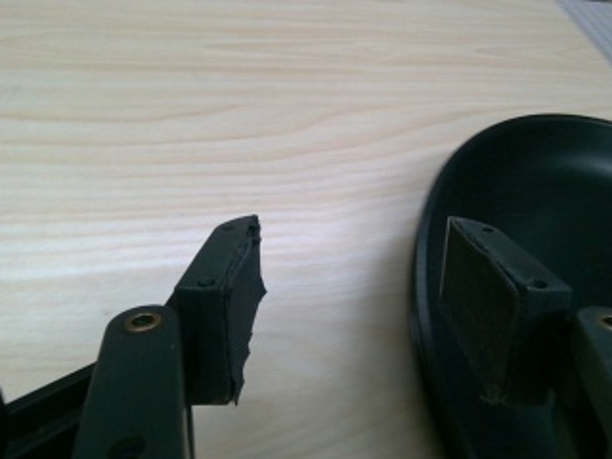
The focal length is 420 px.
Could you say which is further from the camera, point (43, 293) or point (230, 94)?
point (230, 94)

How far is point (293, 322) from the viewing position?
15.6cm

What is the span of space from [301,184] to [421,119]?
0.289 feet

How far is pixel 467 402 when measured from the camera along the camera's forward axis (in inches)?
4.67

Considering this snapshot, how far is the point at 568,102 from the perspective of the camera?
26.8cm

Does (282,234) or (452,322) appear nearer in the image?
(452,322)

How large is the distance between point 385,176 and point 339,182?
0.025 metres

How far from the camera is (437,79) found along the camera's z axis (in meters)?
0.255

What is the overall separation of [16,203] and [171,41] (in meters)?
0.122

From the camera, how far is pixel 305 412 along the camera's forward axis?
140mm

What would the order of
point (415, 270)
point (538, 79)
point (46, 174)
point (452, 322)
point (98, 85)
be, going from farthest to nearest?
point (538, 79), point (98, 85), point (46, 174), point (415, 270), point (452, 322)

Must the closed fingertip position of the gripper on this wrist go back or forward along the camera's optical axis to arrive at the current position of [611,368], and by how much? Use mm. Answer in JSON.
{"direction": "back", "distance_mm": 58}

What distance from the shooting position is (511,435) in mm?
120

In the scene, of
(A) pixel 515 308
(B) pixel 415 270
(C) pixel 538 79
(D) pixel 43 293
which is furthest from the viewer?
(C) pixel 538 79

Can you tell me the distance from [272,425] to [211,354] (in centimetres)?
7.2

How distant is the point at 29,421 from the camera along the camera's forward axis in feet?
0.203

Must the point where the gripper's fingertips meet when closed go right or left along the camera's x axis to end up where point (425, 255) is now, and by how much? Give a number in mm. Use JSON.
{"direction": "right", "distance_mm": 22}

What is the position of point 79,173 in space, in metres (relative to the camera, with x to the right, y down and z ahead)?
(-0.094, -0.023, 0.176)

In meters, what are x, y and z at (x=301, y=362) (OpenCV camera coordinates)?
(-0.002, 0.048, 0.148)

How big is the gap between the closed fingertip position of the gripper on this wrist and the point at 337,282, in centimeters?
5.7

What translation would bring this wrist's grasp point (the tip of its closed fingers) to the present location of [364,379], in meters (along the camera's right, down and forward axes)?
(0.008, 0.047, 0.036)

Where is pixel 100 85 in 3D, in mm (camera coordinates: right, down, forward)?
(-100, -70, 204)

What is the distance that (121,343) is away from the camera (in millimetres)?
66

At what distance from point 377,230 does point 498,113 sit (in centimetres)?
12.7

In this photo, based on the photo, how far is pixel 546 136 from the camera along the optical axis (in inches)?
7.33

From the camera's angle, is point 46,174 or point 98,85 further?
point 98,85

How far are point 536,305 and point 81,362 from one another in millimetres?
135
